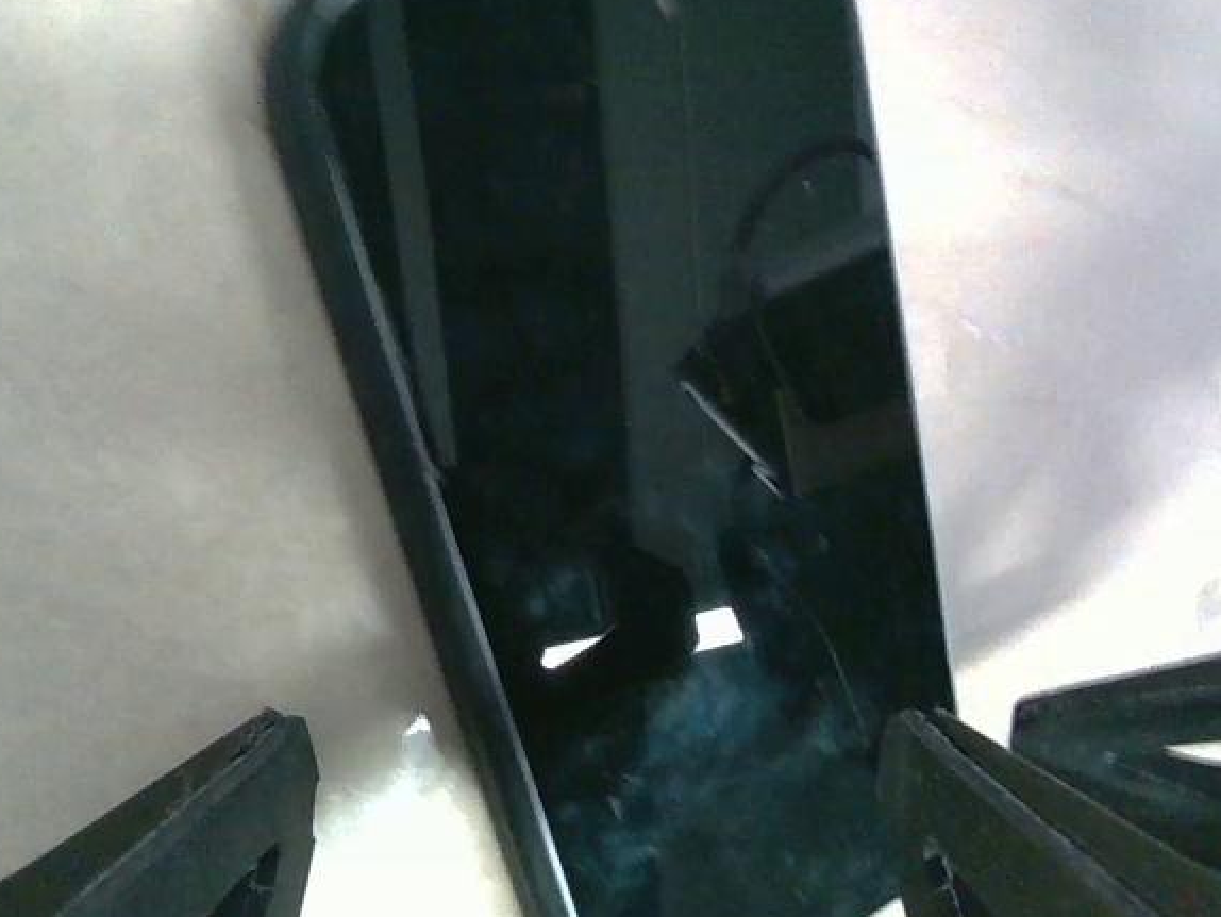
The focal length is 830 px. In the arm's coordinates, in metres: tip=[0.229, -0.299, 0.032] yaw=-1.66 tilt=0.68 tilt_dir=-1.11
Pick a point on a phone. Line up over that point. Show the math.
Phone: at (588, 186)
Where the gripper would land: (530, 715)
Gap right in the picture ≈ 0.009 m
Gap up in the picture ≈ 0.067 m
Picture right, in the arm's axes = (cos(yaw), sin(yaw)) = (cos(-1.66), sin(-1.66)) = (-0.089, -0.996)
Picture up, in the arm's axes = (-sin(yaw), cos(yaw)) = (0.996, -0.089)
Move = gap right × picture right + gap up × picture up = 0.009 × (-0.089, -0.996) + 0.067 × (0.996, -0.089) = (0.066, -0.015) m
Target = tip + move = (0.229, -0.299) + (0.066, -0.015) = (0.295, -0.314) m
Distance to move = √(0.066² + (-0.015)²) = 0.068 m
Lined up before moving (within 0.02 m)? 0.068 ≥ 0.02, so no
